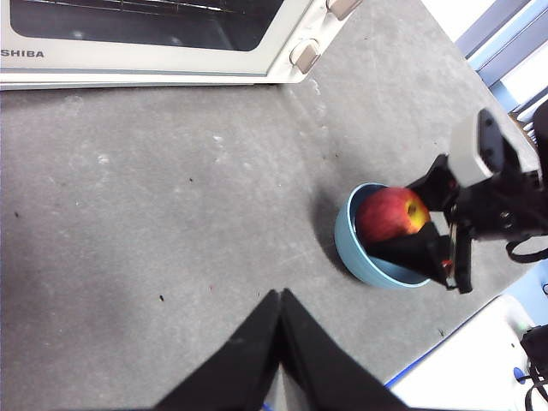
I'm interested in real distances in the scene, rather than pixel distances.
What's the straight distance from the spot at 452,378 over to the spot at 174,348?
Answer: The distance separating the spot at 452,378 and the spot at 174,348 is roughly 30.7 cm.
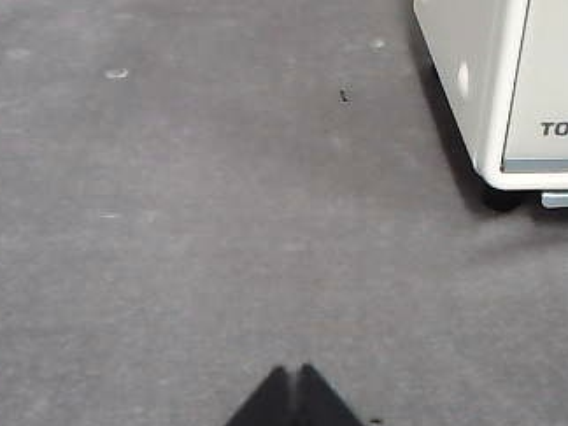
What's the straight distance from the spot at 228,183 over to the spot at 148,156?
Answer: The distance separating the spot at 228,183 and the spot at 148,156 is roughly 5.2 cm.
